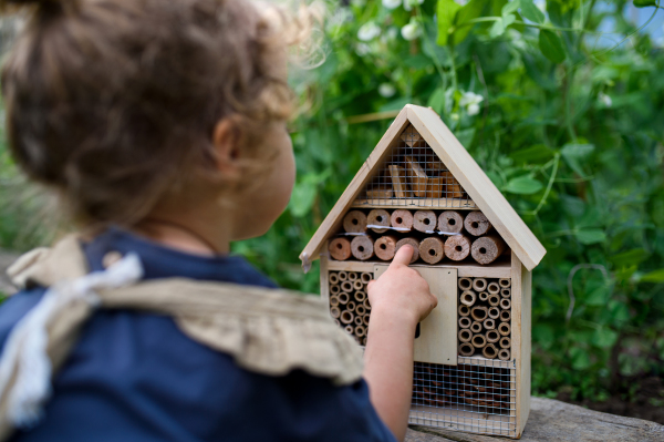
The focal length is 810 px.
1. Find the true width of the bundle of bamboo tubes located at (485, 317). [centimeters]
The bundle of bamboo tubes located at (485, 317): about 6.1 centimetres.
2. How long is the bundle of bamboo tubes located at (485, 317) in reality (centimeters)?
Looks like 9.3 centimetres.
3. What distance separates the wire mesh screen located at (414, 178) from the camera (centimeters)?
Estimated at 96.4 centimetres.
